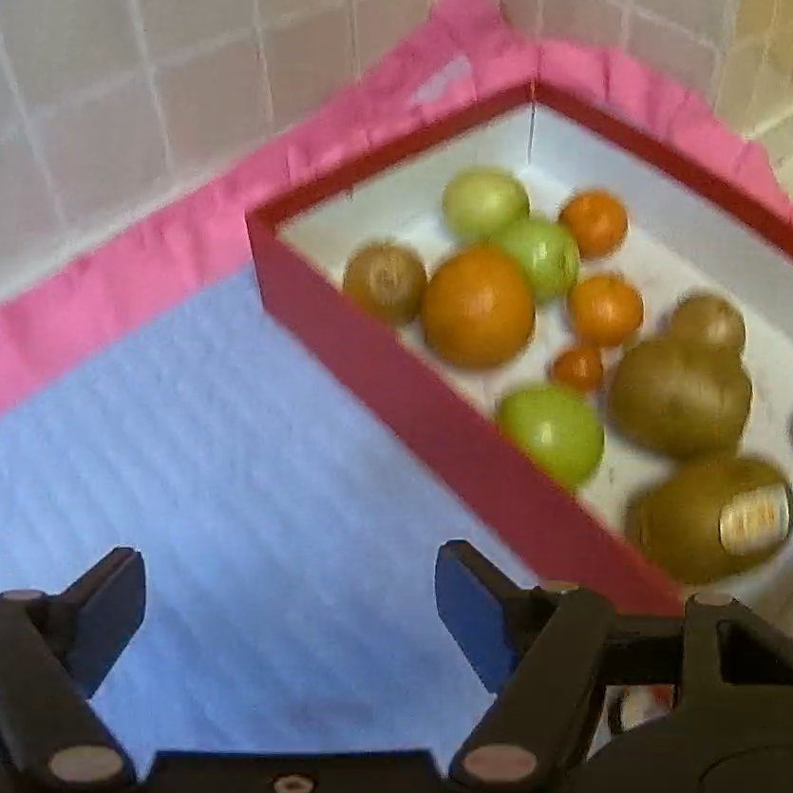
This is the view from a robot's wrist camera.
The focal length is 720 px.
The camera sees the green fruit at (544, 420) at a depth of 27.0 centimetres.
